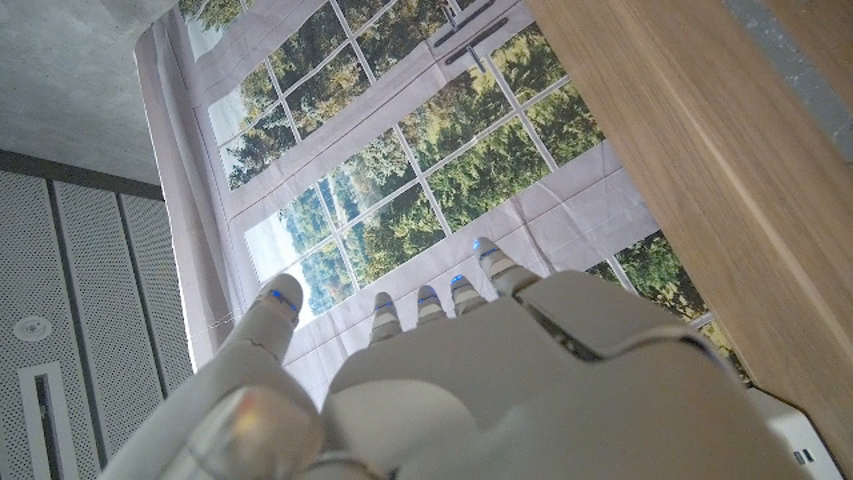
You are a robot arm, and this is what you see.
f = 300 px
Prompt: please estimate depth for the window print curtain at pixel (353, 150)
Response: Around 59.6 centimeters.

